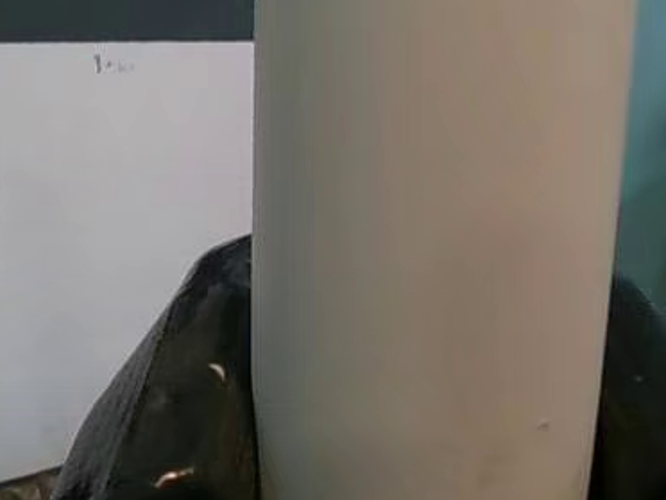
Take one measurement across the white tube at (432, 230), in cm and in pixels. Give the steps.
Physical span ≈ 3.1 cm
Endpoints: (255, 228), (613, 233)
Span in the image = √((613 - 255)² + (233 - 228)²) = 358 px
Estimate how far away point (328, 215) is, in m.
0.06
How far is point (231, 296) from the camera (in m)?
0.07
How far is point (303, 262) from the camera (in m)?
0.06
